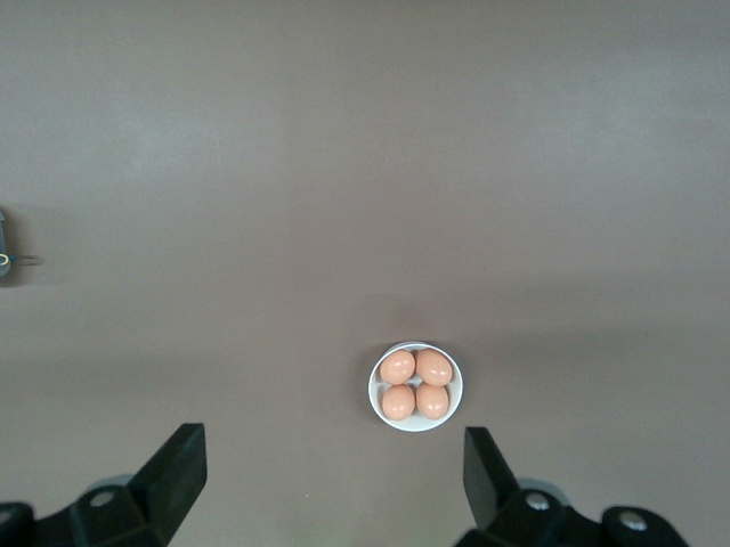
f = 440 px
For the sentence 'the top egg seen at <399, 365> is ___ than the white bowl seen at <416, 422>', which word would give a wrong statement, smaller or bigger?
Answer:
bigger
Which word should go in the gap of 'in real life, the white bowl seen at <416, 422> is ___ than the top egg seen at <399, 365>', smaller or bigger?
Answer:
bigger
